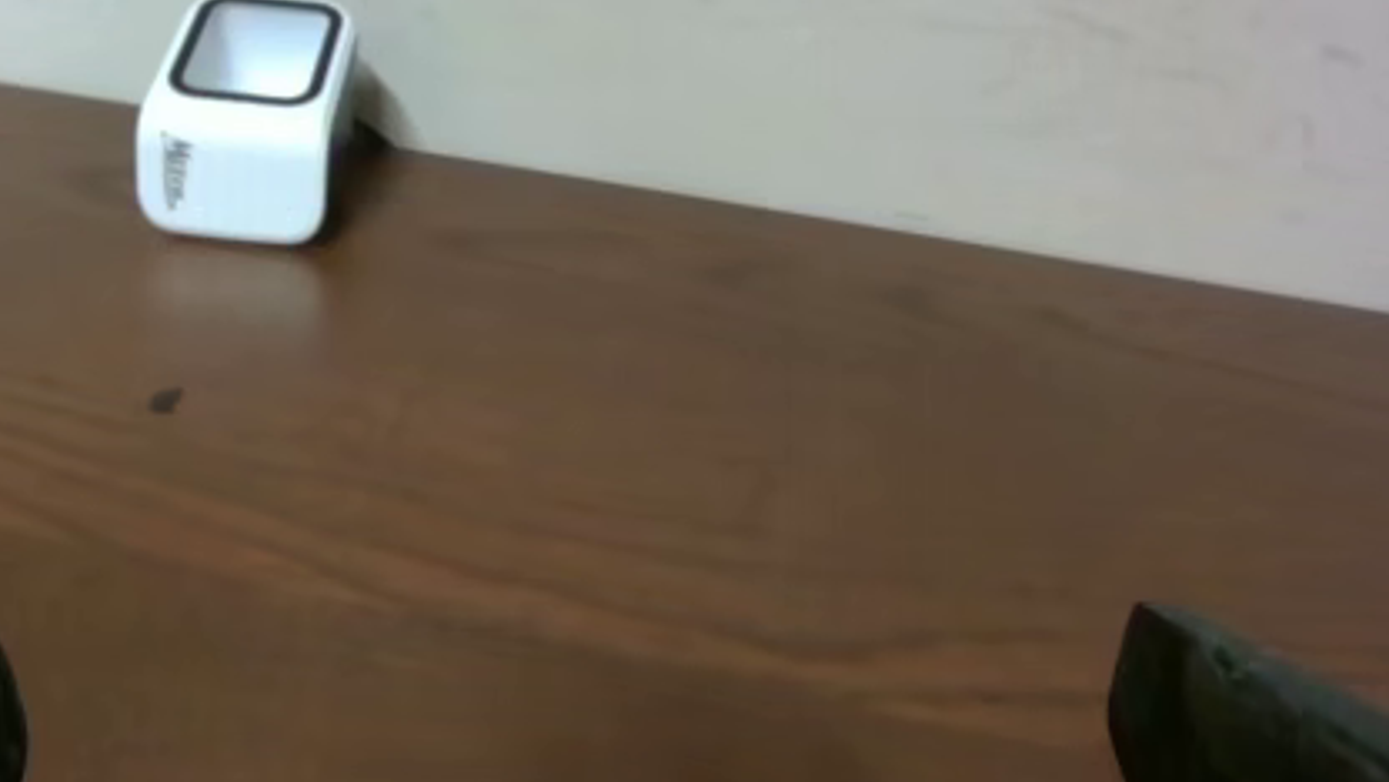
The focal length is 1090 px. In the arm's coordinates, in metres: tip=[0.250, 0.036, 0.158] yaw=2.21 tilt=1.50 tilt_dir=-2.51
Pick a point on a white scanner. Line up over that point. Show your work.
White scanner: pixel (248, 125)
Going straight down, the gripper lands: below the picture
Error right in the picture ≈ -0.126 m
Error up in the picture ≈ 0.387 m
Picture right, in the arm's axes = (cos(yaw), sin(yaw)) = (cos(2.21), sin(2.21)) = (-0.597, 0.803)
Picture up, in the arm's axes = (-sin(yaw), cos(yaw)) = (-0.803, -0.597)
Move = error right × picture right + error up × picture up = -0.126 × (-0.597, 0.803) + 0.387 × (-0.803, -0.597) = (-0.236, -0.332) m
Goal = tip + move = (0.250, 0.036) + (-0.236, -0.332) = (0.014, -0.296) m
Distance to move = √((-0.236)² + (-0.332)²) = 0.407 m
Lined up to begin with (within 0.02 m)? 0.407 ≥ 0.02, so no
